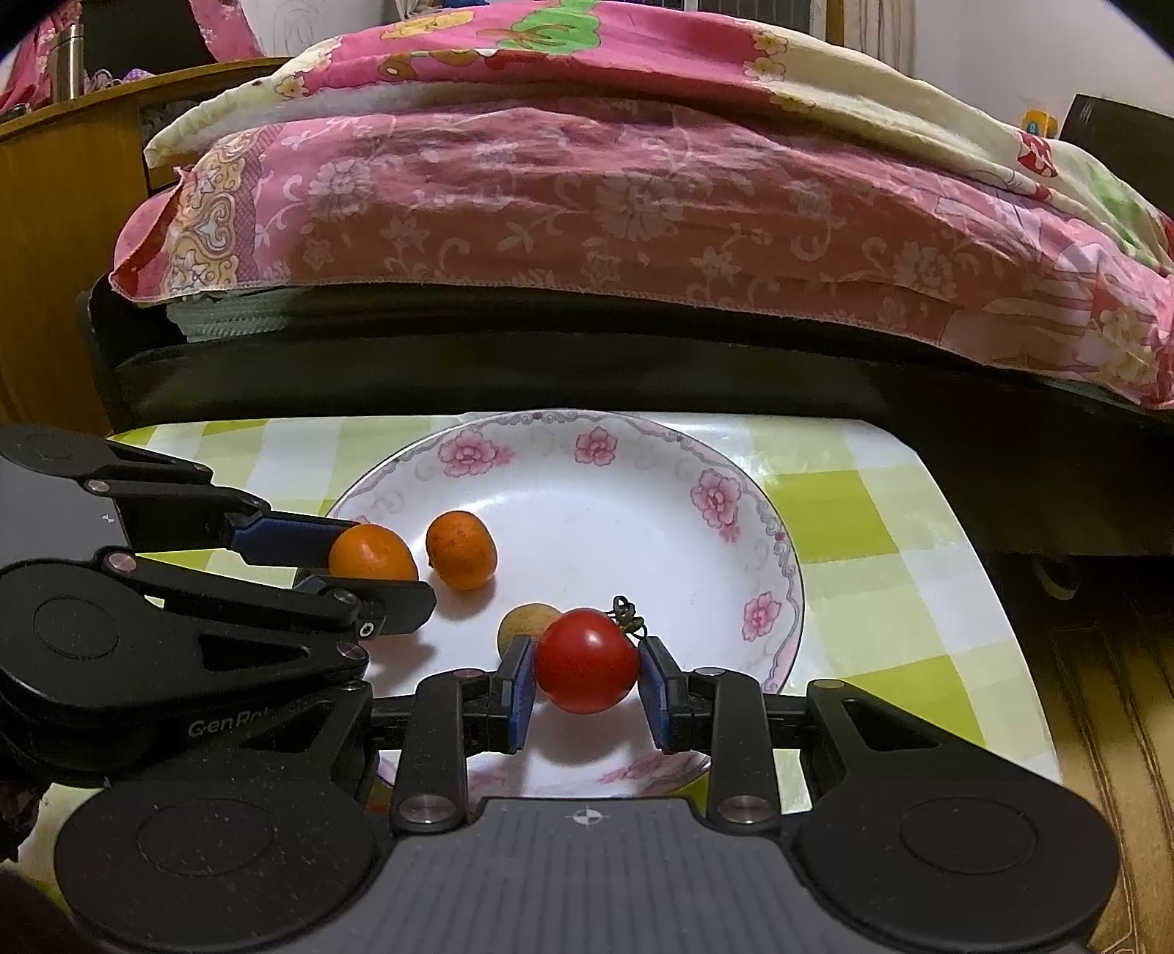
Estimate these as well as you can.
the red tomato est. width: 2.5 cm
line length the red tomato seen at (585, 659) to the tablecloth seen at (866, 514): 17.6 cm
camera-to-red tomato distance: 12.8 cm
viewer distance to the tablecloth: 23.7 cm
